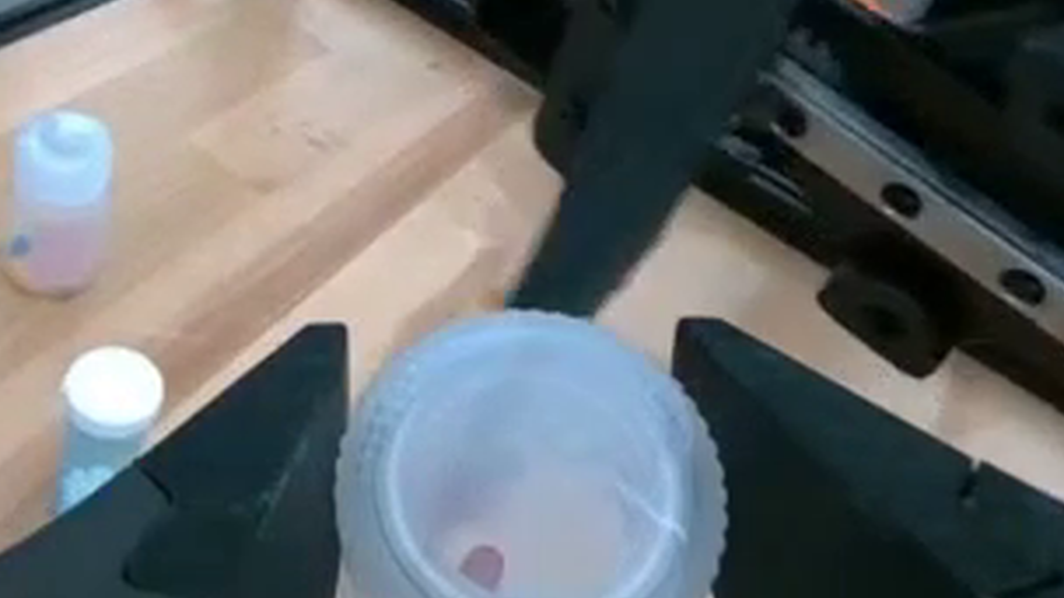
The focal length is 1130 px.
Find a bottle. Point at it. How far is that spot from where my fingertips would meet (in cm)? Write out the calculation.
Where the fingertips would meet: pixel (506, 363), depth ≈ 10.9 cm
Bottle: pixel (61, 148), depth ≈ 37.2 cm
Ahead = object depth - fingertip depth = 37.2 - 10.9 = 26.3 cm
Right of the fingertips ≈ -12.1 cm
Down from the fingertips ≈ -2.6 cm
Distance = √(ahead² + right² + down²) = √(26.3² + (-12.1)² + (-2.6)²) = 29.1 cm
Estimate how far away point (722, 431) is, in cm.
9.1
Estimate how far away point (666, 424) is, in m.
0.093
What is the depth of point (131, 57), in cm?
52.1
